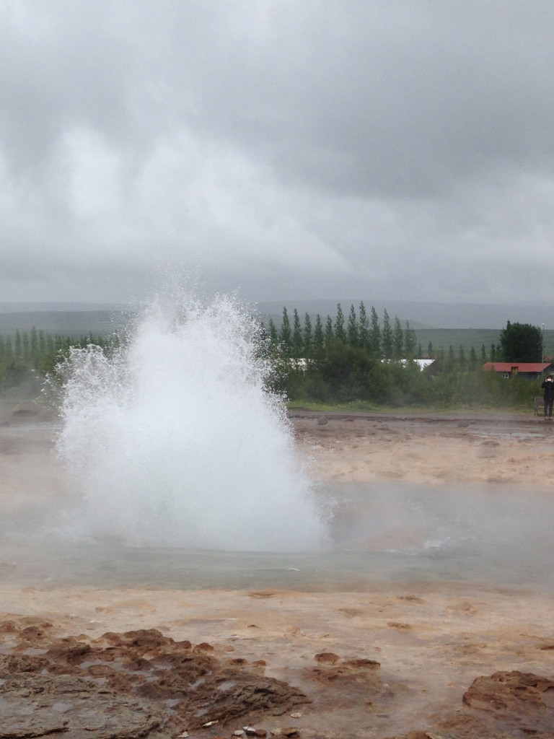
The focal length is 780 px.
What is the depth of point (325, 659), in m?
5.383
